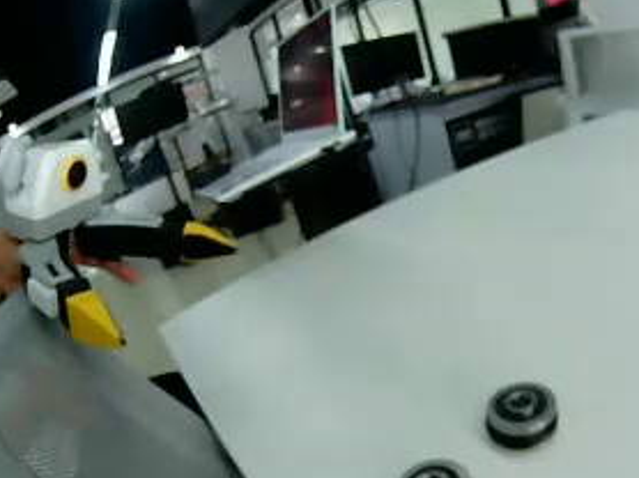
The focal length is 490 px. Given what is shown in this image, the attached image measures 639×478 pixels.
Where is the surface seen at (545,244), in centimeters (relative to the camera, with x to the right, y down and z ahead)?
(23.5, 0.2, 47.1)

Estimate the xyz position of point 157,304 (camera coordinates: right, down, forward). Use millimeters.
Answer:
(-1104, 396, 3138)

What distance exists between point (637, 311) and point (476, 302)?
14.3 centimetres

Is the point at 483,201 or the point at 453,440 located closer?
the point at 453,440

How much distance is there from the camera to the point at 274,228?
12.519 feet

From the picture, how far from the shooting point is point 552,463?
0.221m

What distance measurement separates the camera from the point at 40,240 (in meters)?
0.319

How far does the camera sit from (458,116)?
86.20 inches

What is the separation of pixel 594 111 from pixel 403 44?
138.3 centimetres

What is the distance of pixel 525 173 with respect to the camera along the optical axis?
2.422 feet

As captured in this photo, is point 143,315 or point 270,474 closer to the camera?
point 270,474

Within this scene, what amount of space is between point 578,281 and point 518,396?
181 mm

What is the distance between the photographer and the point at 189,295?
122.18 inches

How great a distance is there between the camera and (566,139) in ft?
2.939

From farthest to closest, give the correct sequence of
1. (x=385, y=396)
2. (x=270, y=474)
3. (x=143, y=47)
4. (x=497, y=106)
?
(x=143, y=47)
(x=497, y=106)
(x=385, y=396)
(x=270, y=474)

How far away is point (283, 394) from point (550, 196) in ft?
1.461

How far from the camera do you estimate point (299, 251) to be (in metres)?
0.709

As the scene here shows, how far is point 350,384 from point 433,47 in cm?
410.1

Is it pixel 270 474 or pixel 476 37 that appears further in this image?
pixel 476 37

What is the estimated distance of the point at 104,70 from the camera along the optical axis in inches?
190.76

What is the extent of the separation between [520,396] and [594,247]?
0.841 feet

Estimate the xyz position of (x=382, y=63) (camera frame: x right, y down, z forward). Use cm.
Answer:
(32.3, -104.5, 274.1)

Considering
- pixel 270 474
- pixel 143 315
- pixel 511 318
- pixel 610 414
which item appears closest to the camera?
pixel 610 414
